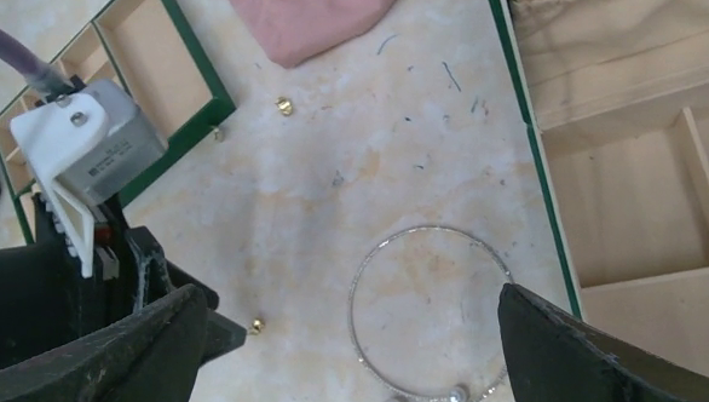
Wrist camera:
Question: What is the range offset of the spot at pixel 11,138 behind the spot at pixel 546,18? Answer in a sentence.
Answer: The front-to-back separation from the spot at pixel 546,18 back to the spot at pixel 11,138 is 27.1 centimeters.

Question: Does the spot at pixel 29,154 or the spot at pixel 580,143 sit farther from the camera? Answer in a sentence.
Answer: Looking at the spot at pixel 29,154 and the spot at pixel 580,143, the one further back is the spot at pixel 580,143.

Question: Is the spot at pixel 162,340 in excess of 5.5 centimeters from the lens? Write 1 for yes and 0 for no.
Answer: 1

